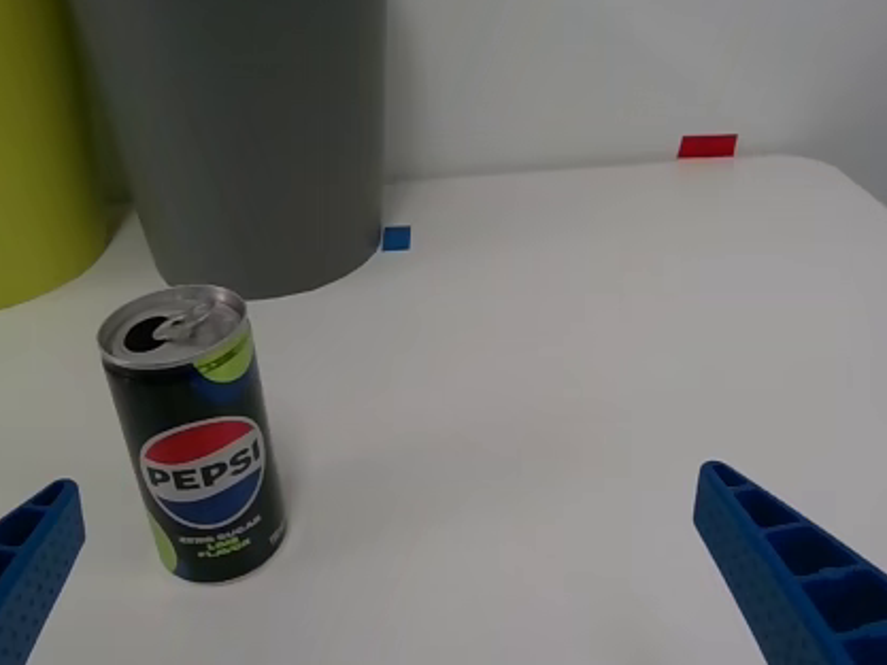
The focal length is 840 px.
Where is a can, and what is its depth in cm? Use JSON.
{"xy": [186, 387], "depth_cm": 27.5}
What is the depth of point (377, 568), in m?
0.319
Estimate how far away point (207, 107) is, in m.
0.450
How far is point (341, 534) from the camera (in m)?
0.335
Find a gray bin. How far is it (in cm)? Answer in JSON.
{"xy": [239, 75], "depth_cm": 44.2}
